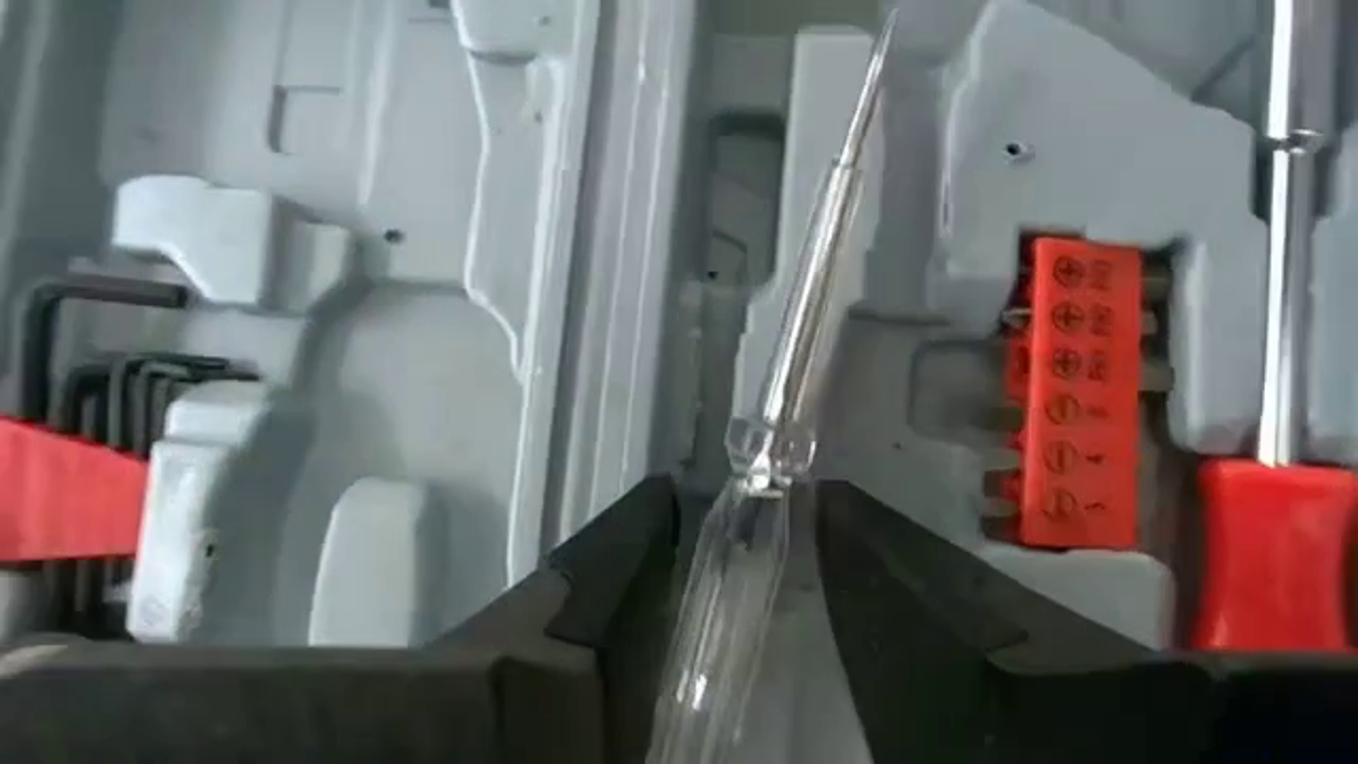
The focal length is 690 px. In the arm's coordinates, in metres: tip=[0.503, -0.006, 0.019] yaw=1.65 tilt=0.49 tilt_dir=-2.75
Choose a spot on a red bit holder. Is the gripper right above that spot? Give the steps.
Red bit holder: at (1072, 404)
Spot straight below the gripper: (748, 508)
Offset right in the picture: about 0.048 m
Offset up in the picture: about 0.015 m
Picture right, in the arm's axes = (cos(yaw), sin(yaw)) = (cos(1.65), sin(1.65)) = (-0.079, 0.997)
Picture up, in the arm's axes = (-sin(yaw), cos(yaw)) = (-0.997, -0.079)
Move = offset right * picture right + offset up * picture up = 0.048 * (-0.079, 0.997) + 0.015 * (-0.997, -0.079) = (-0.019, 0.047) m
Target = tip + move = (0.503, -0.006) + (-0.019, 0.047) = (0.484, 0.041) m
Length of the move = sqrt((-0.019)^2 + 0.047^2) = 0.051 m
Lined up (within 0.02 m)? 0.051 >= 0.02, so no
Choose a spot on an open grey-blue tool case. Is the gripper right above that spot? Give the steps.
Open grey-blue tool case: at (363, 319)
Spot straight below the gripper: (748, 508)
Offset right in the picture: about -0.069 m
Offset up in the picture: about 0.034 m
Picture right, in the arm's axes = (cos(yaw), sin(yaw)) = (cos(1.65), sin(1.65)) = (-0.079, 0.997)
Picture up, in the arm's axes = (-sin(yaw), cos(yaw)) = (-0.997, -0.079)
Move = offset right * picture right + offset up * picture up = -0.069 * (-0.079, 0.997) + 0.034 * (-0.997, -0.079) = (-0.028, -0.071) m
Target = tip + move = (0.503, -0.006) + (-0.028, -0.071) = (0.475, -0.077) m
Length of the move = sqrt((-0.028)^2 + (-0.071)^2) = 0.076 m
Lined up (within 0.02 m)? 0.076 >= 0.02, so no
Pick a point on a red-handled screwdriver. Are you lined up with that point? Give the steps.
Red-handled screwdriver: at (1274, 540)
Spot straight below the gripper: (748, 508)
Offset right in the picture: about 0.073 m
Offset up in the picture: about -0.005 m
Picture right, in the arm's axes = (cos(yaw), sin(yaw)) = (cos(1.65), sin(1.65)) = (-0.079, 0.997)
Picture up, in the arm's axes = (-sin(yaw), cos(yaw)) = (-0.997, -0.079)
Move = offset right * picture right + offset up * picture up = 0.073 * (-0.079, 0.997) + (-0.005) * (-0.997, -0.079) = (-0.001, 0.073) m
Target = tip + move = (0.503, -0.006) + (-0.001, 0.073) = (0.502, 0.067) m
Length of the move = sqrt((-0.001)^2 + 0.073^2) = 0.073 m
Lined up (within 0.02 m)? 0.073 >= 0.02, so no
